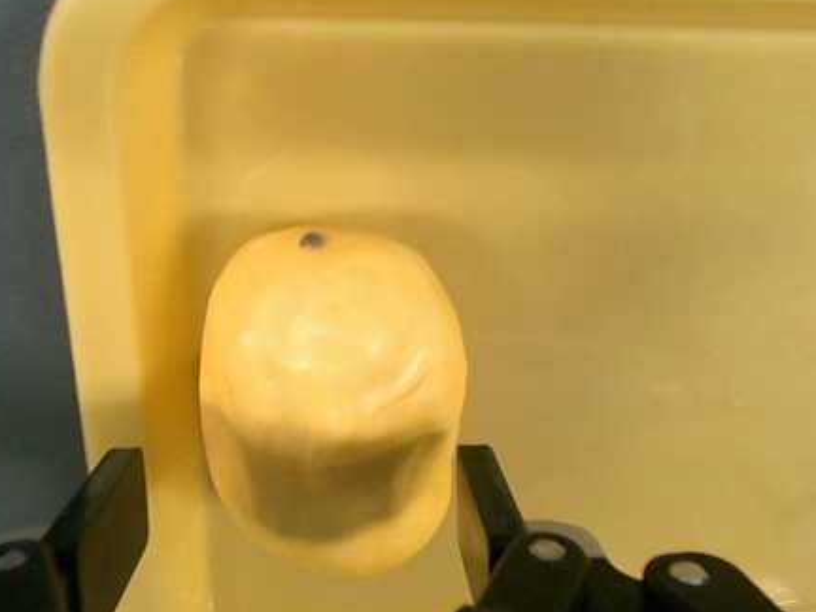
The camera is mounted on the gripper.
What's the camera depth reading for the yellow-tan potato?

14.7cm.

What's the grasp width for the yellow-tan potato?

5.8cm.

